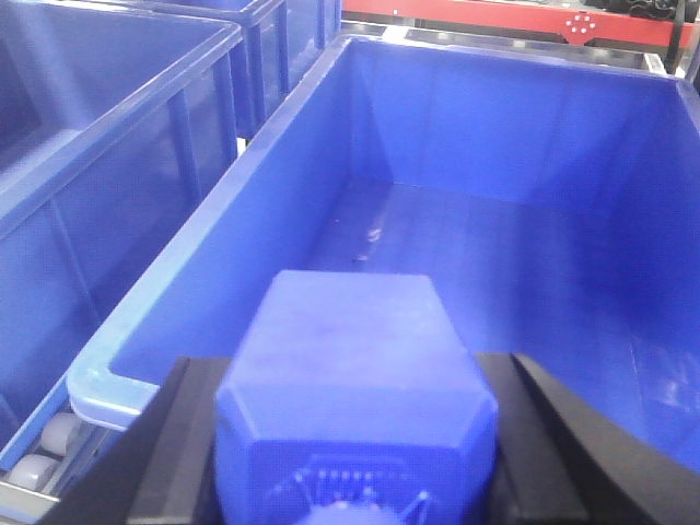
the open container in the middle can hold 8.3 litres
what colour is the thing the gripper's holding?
blue
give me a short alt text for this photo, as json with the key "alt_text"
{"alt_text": "view from a gripper holding a blue object above an open, empty-looking plastic bin"}
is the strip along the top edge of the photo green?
no, it's red
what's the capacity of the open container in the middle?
8.3 litres
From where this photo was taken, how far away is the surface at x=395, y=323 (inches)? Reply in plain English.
Along the camera's viewing axis, the surface at x=395, y=323 is 4 inches out.
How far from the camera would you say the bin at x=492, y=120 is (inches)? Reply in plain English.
In camera coordinates, the bin at x=492, y=120 has a depth of 23 inches.
